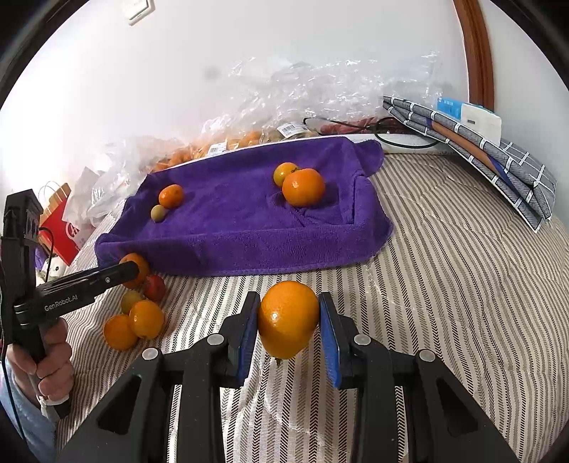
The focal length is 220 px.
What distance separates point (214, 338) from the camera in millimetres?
76

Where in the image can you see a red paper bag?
[59, 228]

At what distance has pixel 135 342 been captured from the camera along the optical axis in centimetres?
14.2

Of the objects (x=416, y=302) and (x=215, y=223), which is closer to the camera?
(x=416, y=302)

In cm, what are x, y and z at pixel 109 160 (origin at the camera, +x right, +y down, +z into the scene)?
(-37.2, -16.9, 31.9)

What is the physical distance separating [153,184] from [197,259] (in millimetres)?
236

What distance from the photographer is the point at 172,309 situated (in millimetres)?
170

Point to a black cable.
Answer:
[402,139]

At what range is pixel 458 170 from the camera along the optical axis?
241mm

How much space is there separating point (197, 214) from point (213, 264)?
0.384 ft

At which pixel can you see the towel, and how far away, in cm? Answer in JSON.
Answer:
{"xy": [248, 221], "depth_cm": 23.1}

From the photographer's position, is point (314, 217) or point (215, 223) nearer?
point (314, 217)

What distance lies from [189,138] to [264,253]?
1.560 feet

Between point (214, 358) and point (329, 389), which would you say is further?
point (329, 389)

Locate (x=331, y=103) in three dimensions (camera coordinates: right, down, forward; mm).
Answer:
(81, -261, 349)

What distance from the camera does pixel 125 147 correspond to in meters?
0.309

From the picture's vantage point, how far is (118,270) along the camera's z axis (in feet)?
0.519

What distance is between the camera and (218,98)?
410 mm

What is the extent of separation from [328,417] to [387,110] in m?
0.402

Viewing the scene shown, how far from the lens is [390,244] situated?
6.85 inches
